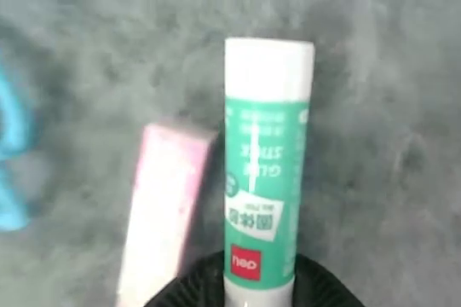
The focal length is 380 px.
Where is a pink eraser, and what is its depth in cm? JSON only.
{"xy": [162, 213], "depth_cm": 10.9}
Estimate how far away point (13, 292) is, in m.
0.138
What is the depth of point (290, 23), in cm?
10.3
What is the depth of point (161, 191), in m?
0.107
